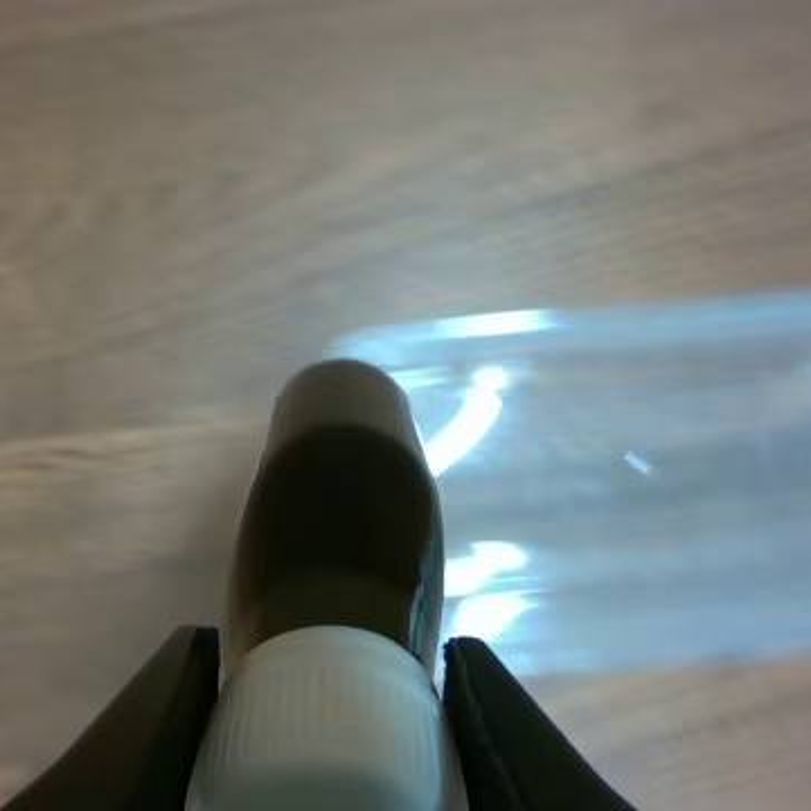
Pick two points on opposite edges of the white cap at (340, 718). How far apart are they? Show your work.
Physical size ≈ 2.4 cm
Edges: (212, 718), (440, 718)
Apparent size = 440 − 212 = 228 px
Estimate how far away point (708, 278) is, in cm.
37.8
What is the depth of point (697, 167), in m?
0.381
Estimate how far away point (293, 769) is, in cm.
6.8
